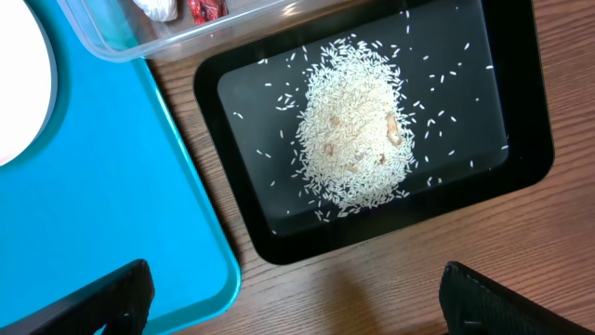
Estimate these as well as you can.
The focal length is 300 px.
Q1. In image space from the wrist cam, does the gripper go up or down toward the white plate @ (28, 63)?
A1. up

Q2. How far is the black tray @ (498, 111) displaced sideways from the gripper fingers?
A2. right: 19.2cm

Q3. Which side of the fingers is the white plate @ (28, 63) on, and how far over?
A3. left: 23.2cm

Q4. What is the depth gap between the gripper fingertips and the black tray @ (498, 111), along the approach direction only?
A4. 20.9cm

Q5. Along the direction of approach, how far does the white plate @ (28, 63) lie ahead of the tips?
A5. 19.8cm

